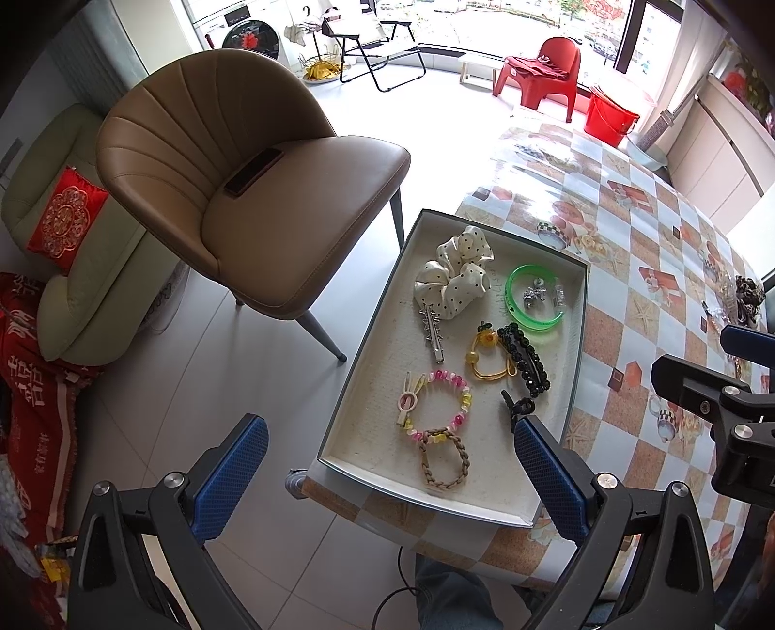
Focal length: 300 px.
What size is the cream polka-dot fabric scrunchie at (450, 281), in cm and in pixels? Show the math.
Real span ≈ 10.1 cm
Opposite edges: (417, 303), (491, 248)
Span in pixels = sqrt((491 - 417)^2 + (303 - 248)^2) = 92 px
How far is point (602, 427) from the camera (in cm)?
26.3
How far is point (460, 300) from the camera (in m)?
0.30
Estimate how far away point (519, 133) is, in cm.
42.4
